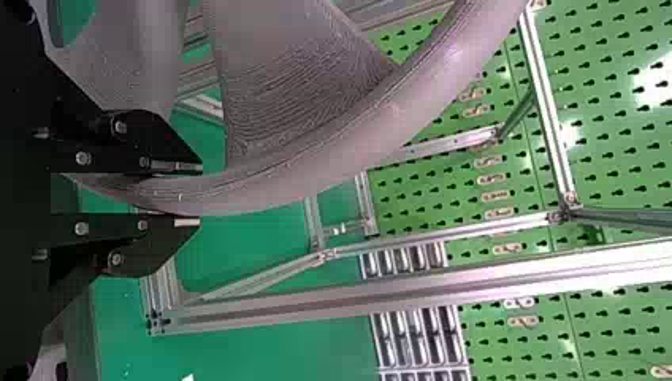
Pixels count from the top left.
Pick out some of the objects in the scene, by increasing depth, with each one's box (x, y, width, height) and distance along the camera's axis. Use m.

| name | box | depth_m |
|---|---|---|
| aluminum profile frame | [144, 8, 528, 327] | 0.272 |
| green perforated panel | [369, 0, 303, 381] | 0.894 |
| aluminum profile frame | [355, 171, 24, 66] | 1.045 |

